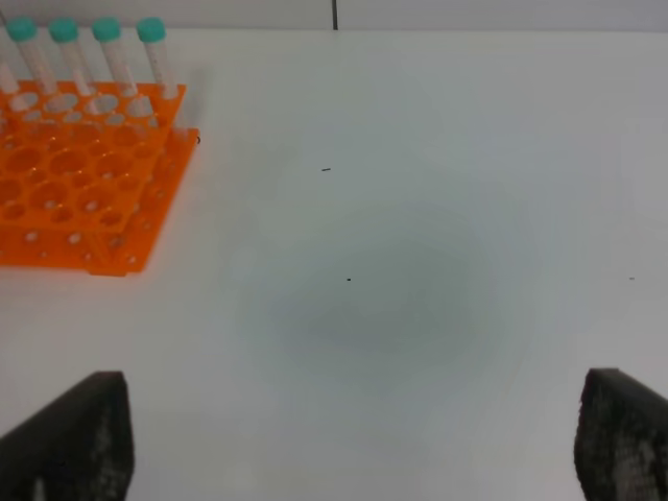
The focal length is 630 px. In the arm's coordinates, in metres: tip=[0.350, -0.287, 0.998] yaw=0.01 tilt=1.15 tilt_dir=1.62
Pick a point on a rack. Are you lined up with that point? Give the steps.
Rack: at (73, 177)
Going straight down, the gripper lands: below the picture
Error right in the picture ≈ -0.201 m
Error up in the picture ≈ 0.303 m
Picture right, in the arm's axes = (cos(yaw), sin(yaw)) = (cos(0.01), sin(0.01)) = (1.000, 0.010)
Picture up, in the arm's axes = (-sin(yaw), cos(yaw)) = (-0.010, 1.000)
Move = error right × picture right + error up × picture up = -0.201 × (1.000, 0.010) + 0.303 × (-0.010, 1.000) = (-0.204, 0.301) m
Target = tip + move = (0.350, -0.287) + (-0.204, 0.301) = (0.146, 0.014) m
Length of the move = √((-0.204)² + 0.301²) = 0.364 m
Lined up (within 0.02 m)? 0.364 ≥ 0.02, so no
